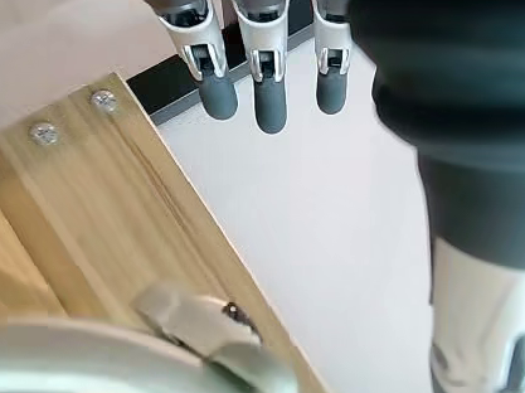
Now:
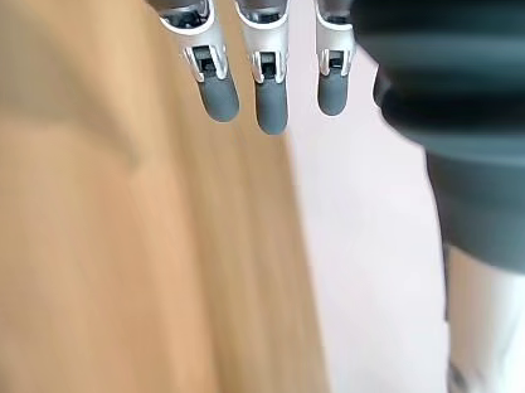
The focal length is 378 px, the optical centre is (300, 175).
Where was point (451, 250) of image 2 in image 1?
on the gripper
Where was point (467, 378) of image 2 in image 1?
on the gripper
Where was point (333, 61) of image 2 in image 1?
on the gripper
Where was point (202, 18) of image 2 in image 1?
on the gripper
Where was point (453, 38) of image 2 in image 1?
on the gripper
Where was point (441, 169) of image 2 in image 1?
on the gripper
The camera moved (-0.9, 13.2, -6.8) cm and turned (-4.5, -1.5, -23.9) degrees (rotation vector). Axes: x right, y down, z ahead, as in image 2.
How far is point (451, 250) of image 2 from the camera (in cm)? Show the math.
Same point in image 1: it moves with the camera, so can't triangulate
Depth ~ 5.7 cm
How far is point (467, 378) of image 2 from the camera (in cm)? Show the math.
Same point in image 1: it moves with the camera, so can't triangulate
Depth ~ 6.1 cm
